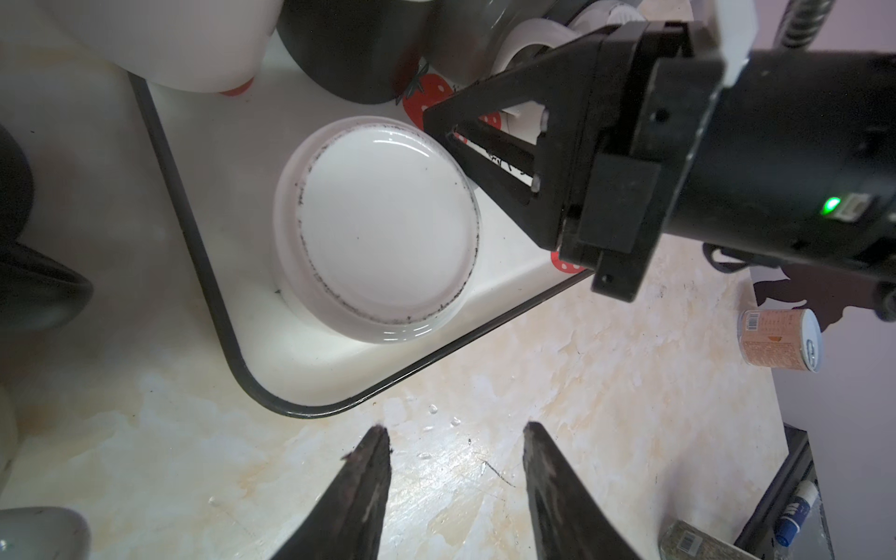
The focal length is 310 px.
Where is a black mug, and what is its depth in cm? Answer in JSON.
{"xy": [353, 43], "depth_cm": 16.1}
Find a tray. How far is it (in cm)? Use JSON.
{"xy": [225, 143], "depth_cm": 16.1}
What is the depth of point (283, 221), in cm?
10.2
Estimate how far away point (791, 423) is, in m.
0.53
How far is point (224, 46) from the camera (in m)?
0.13
